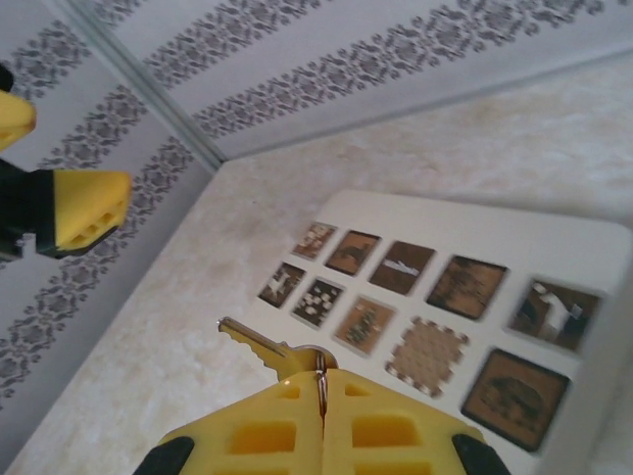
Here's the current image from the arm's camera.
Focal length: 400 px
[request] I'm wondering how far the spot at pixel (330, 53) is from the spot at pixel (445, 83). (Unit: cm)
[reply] 17.3 centimeters
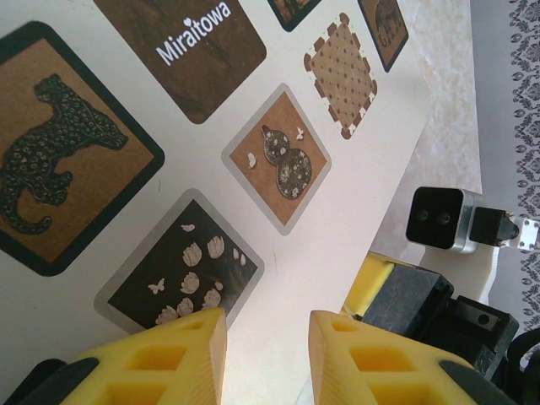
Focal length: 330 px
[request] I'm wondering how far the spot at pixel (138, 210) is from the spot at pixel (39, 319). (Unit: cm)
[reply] 3.0 centimeters
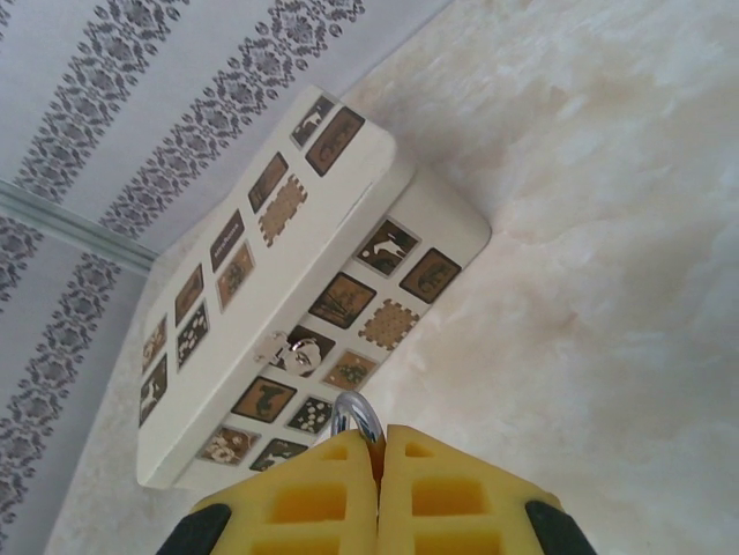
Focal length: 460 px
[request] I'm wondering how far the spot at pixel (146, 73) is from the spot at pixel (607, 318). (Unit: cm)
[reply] 59.2 centimeters
